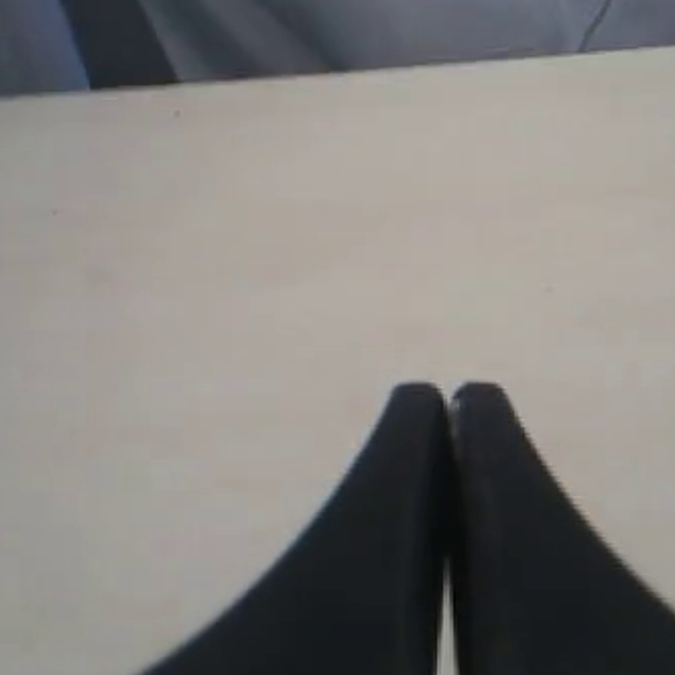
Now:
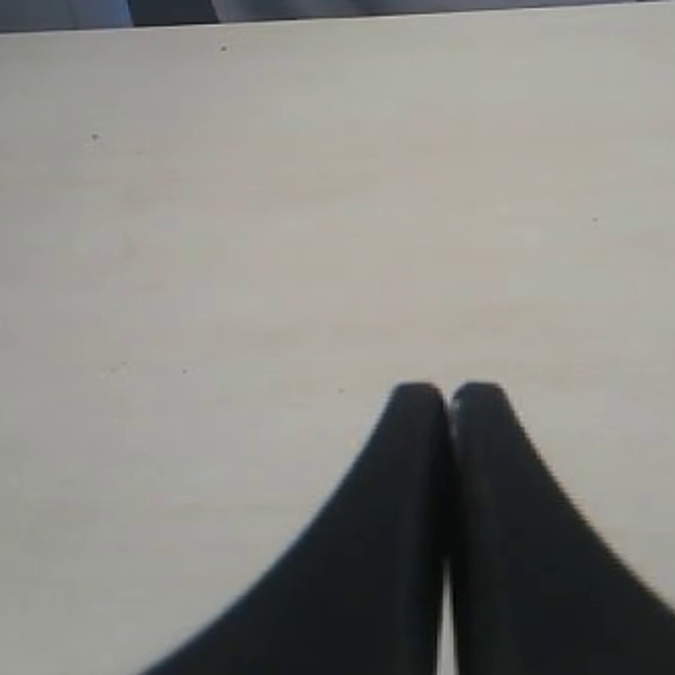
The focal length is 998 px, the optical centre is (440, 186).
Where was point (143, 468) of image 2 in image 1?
[120, 579]
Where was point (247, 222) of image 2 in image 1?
[210, 307]
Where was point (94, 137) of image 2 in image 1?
[52, 218]
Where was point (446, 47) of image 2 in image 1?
[397, 110]
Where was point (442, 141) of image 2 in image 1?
[398, 212]
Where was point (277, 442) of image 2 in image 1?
[251, 544]
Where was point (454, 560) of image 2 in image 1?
on the gripper
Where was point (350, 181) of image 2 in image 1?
[310, 259]
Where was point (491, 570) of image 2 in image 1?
on the gripper
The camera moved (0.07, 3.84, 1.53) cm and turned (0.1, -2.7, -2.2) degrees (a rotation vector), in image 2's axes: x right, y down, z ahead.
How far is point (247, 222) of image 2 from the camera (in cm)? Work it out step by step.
Same point in image 1: (210, 307)
Lens distortion: small
With the camera's turn undone = (210, 307) rotated by (-0.1, 2.7, 2.2) degrees = (255, 300)
Disparity in y = 300 − 222 = 78 px
Pixels from centre = 300 − 186 = 114 px
Depth = (focal length × move down − pixels from centre × move ahead) / disparity = (998 × 3.84 − 114 × 1.53) / 78 = (3832.32 − 174.42) / 78 = 3657.9 / 78 = 46.9 cm
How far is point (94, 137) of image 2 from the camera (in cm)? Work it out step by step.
Same point in image 1: (52, 218)
Lens distortion: small
With the camera's turn undone = (52, 218) rotated by (-0.1, 2.7, 2.2) degrees = (104, 205)
Disparity in y = 205 − 137 = 68 px
Pixels from centre = 205 − 186 = 19 px
Depth = (focal length × move down − pixels from centre × move ahead) / disparity = (998 × 3.84 − 19 × 1.53) / 68 = (3832.32 − 29.07) / 68 = 3803.25 / 68 = 55.9 cm
